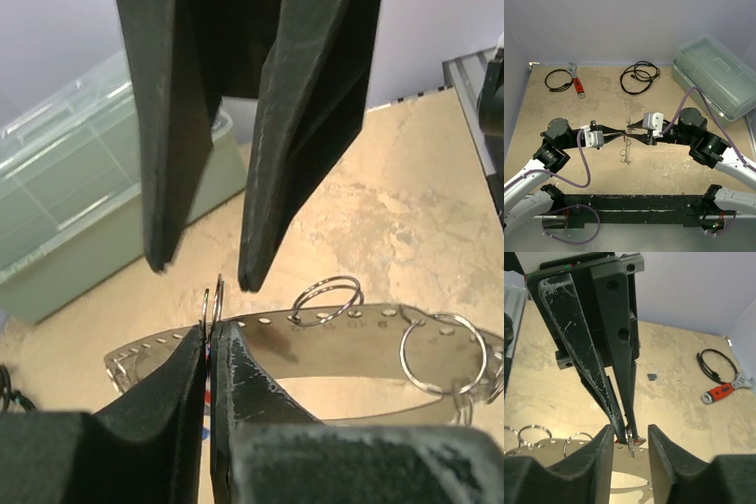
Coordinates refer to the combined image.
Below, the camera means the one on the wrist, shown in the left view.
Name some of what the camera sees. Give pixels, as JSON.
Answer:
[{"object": "keyring", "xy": [403, 356]}, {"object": "small split ring", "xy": [212, 302]}]

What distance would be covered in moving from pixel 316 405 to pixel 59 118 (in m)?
0.48

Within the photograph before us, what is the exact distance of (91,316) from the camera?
62.9 cm

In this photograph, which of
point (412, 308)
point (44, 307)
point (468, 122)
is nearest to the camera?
point (412, 308)

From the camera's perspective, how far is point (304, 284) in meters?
0.52

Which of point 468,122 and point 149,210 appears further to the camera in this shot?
point 468,122

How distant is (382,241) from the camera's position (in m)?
0.52

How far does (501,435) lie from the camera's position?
1.135ft

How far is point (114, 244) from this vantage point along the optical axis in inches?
24.83

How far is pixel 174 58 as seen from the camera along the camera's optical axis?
11.7 cm

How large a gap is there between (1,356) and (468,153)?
698mm

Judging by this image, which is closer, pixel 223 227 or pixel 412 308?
pixel 412 308

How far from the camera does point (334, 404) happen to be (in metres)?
0.41

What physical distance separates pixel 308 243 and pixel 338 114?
16.37 inches

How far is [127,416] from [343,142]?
0.12 m

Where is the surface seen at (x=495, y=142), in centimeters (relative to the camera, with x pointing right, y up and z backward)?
(28.9, 13.0, -54.0)

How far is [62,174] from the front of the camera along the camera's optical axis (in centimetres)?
55.4

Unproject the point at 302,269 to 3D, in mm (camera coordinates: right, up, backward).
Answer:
(60, -21, -537)
